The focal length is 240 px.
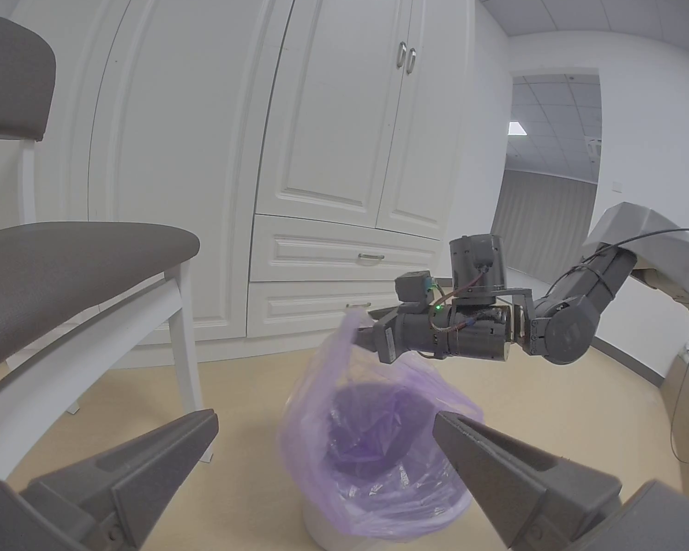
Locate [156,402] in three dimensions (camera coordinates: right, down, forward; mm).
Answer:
(-460, 306, 431)

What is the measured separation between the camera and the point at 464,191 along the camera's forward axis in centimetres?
188.5

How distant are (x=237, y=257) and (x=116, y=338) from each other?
18.26 inches

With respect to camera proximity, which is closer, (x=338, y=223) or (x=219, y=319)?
(x=219, y=319)

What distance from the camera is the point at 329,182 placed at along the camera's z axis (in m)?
0.659

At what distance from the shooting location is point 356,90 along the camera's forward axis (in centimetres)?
60.3

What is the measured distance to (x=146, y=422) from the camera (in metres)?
0.369

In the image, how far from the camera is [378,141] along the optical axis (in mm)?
699

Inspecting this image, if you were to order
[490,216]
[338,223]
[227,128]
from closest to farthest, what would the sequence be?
[227,128]
[338,223]
[490,216]

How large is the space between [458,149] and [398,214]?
0.438 m

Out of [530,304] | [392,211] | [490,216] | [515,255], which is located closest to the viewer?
[530,304]

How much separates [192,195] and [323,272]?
0.423m

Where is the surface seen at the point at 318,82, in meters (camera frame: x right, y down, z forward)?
(-0.058, -0.517, 0.541)

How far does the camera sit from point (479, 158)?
1.876 m

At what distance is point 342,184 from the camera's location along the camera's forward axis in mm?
683

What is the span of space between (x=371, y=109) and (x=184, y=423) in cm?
81.9

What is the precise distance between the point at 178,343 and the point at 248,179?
1.392ft

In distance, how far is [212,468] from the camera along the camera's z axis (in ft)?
1.085

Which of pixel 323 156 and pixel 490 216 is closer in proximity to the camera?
pixel 323 156

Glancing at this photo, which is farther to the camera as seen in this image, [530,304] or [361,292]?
[361,292]

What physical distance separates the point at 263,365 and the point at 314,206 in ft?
1.643

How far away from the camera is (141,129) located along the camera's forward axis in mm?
366

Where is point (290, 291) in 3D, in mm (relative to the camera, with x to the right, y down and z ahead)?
(-160, 48, 703)
